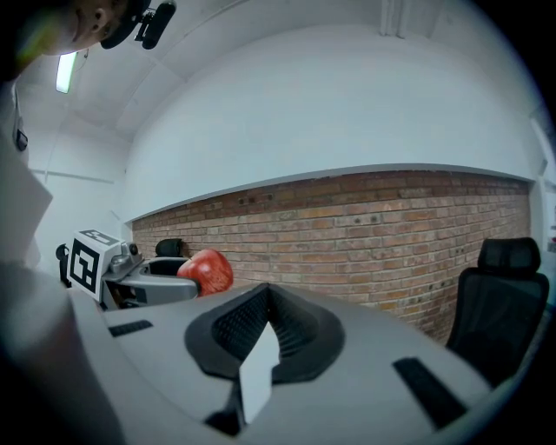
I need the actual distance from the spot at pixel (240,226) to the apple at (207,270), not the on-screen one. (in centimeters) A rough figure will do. About 66 cm, straight-line.
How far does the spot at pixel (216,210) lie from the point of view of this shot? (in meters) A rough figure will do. The spot at pixel (216,210) sits about 0.86 m away.
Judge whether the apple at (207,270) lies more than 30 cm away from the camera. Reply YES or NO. NO.
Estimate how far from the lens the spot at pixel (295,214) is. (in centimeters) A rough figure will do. It's about 68 cm away.
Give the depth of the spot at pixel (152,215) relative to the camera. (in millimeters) The depth is 1220 mm.
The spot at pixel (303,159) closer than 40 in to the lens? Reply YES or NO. YES.
